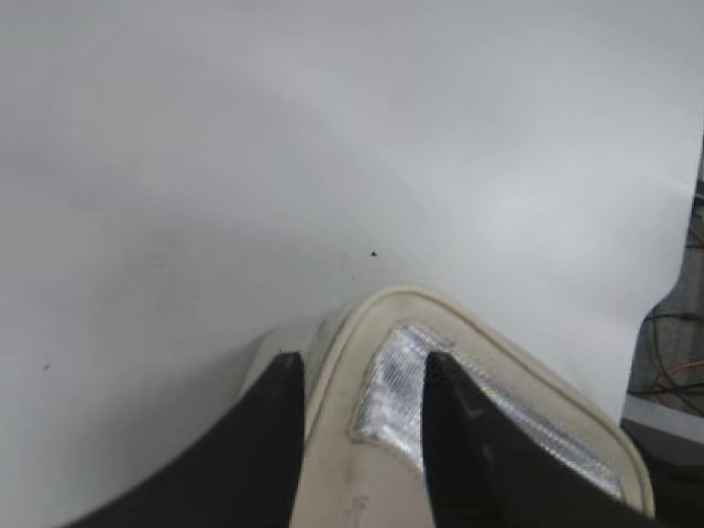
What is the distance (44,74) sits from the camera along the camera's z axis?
0.313 m

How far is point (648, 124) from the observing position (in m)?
0.422

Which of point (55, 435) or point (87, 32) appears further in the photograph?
point (87, 32)

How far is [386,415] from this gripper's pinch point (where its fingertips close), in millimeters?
67

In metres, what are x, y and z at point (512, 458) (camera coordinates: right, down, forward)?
(0.023, 0.030, 0.077)

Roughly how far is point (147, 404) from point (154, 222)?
10.0cm

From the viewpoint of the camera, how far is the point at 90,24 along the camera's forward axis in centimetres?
32.6

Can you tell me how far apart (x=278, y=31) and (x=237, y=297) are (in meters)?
0.177

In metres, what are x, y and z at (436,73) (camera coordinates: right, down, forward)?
(0.059, -0.122, 0.382)

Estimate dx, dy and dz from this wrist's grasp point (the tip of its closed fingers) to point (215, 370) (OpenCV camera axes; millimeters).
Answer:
(-79, 34, 184)

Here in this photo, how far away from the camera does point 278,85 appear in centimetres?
35.0

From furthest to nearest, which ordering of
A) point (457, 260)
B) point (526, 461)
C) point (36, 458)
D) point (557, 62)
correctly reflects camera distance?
point (557, 62) > point (457, 260) > point (36, 458) > point (526, 461)

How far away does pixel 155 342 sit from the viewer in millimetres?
299

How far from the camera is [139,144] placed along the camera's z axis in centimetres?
31.9

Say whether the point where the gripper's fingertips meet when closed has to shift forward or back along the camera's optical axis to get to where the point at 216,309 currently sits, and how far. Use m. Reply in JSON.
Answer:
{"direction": "forward", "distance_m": 0.191}

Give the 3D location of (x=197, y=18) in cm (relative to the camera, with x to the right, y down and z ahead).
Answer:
(-9.8, -14.4, 34.5)

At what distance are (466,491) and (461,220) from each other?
0.291 m

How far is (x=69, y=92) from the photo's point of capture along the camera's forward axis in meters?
0.315

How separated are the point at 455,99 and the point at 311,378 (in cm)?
26.6

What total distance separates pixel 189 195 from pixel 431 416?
0.248 meters

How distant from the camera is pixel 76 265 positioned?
0.974 feet

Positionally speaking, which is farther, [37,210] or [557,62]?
[557,62]

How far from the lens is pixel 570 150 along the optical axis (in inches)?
15.66

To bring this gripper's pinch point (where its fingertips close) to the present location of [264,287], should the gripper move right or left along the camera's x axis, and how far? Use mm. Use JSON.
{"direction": "left", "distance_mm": 55}

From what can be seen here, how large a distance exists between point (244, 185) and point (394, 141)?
0.343ft

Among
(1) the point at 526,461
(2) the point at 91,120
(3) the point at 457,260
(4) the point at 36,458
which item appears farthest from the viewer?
(3) the point at 457,260

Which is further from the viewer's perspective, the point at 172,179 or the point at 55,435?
the point at 172,179
